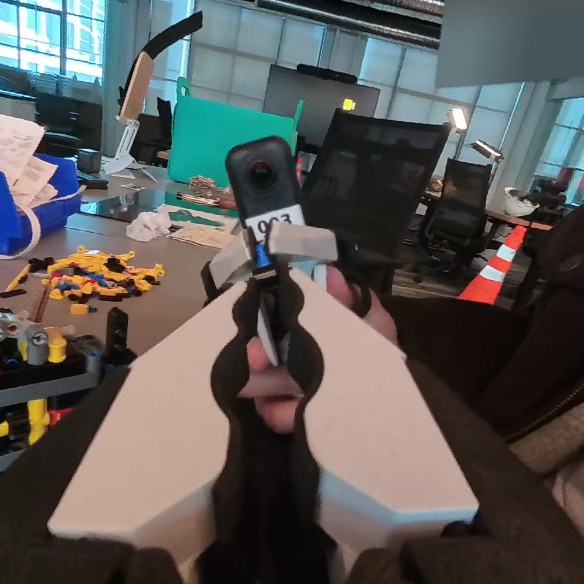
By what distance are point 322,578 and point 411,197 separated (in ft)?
3.888

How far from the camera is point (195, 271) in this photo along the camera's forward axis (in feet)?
2.031

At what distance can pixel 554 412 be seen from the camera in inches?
11.76

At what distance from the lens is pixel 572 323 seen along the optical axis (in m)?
0.300

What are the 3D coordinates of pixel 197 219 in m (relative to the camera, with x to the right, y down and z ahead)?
(-0.207, -0.151, 0.938)

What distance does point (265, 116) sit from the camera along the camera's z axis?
141.8 cm

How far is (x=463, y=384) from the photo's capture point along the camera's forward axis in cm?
34.5

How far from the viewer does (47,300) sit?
1.426 feet

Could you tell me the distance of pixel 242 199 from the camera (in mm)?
302

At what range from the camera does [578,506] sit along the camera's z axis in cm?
28.2

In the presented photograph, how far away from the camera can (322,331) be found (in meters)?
0.107

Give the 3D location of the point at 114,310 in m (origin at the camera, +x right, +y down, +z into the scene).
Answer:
(-0.089, 0.009, 0.213)

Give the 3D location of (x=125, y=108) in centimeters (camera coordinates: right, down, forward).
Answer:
(-55.5, -59.5, 146.3)
